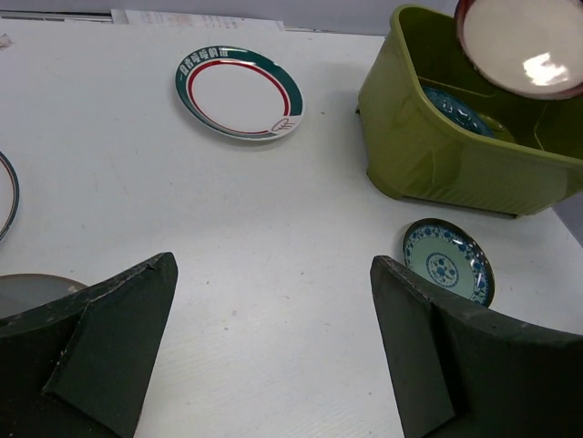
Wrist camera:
relative depth point (525, 253) wrt point (190, 407):
25 cm.
foreground pick, point (249, 341) vs point (149, 172):
Point (249, 341).
point (67, 88) camera range:
47 cm.
depth order point (175, 234) vs point (332, 69) - farther:
Point (332, 69).
point (332, 69)–point (249, 341) distance:
53 cm.
